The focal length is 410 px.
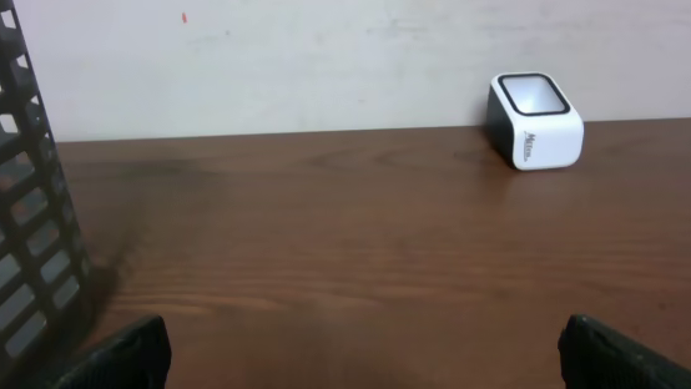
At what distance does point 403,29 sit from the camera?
1.797ft

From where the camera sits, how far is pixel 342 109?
1.985 feet

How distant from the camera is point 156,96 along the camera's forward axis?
1.962 feet

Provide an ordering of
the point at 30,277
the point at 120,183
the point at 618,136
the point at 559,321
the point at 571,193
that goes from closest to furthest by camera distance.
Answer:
the point at 30,277 → the point at 559,321 → the point at 571,193 → the point at 120,183 → the point at 618,136

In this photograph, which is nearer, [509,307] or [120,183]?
[509,307]

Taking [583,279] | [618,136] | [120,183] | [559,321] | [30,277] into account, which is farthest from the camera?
[618,136]

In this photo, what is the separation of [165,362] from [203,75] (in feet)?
1.805

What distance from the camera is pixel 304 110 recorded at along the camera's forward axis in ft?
1.990

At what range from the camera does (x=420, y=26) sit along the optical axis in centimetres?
54.6

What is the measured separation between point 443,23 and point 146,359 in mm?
558

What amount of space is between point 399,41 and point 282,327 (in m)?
0.417

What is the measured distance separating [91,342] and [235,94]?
0.387 metres

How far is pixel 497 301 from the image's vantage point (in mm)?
315

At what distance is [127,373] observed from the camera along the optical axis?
0.266 feet

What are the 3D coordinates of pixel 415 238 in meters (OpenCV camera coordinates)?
(0.068, 0.043, 0.389)

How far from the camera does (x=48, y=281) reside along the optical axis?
0.852 ft

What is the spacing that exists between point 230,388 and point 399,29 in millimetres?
475

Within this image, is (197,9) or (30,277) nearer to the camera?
(30,277)

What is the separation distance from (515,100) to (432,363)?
1.160ft

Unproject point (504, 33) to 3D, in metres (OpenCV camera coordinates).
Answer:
(0.221, -0.224, 0.551)

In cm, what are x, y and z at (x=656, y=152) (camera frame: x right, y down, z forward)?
(41.1, -5.5, 51.3)

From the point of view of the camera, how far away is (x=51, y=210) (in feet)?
0.843
